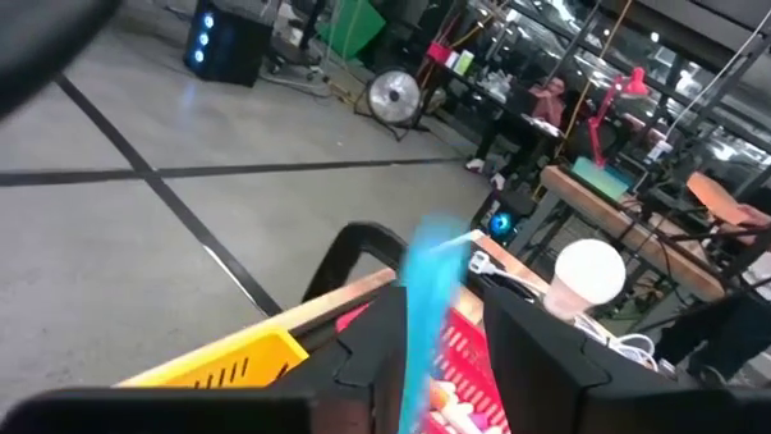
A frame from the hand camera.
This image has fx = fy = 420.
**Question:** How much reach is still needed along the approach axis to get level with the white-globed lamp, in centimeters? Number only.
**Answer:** 22.4

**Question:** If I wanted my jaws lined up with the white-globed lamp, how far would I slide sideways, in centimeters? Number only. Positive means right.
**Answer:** +14.1

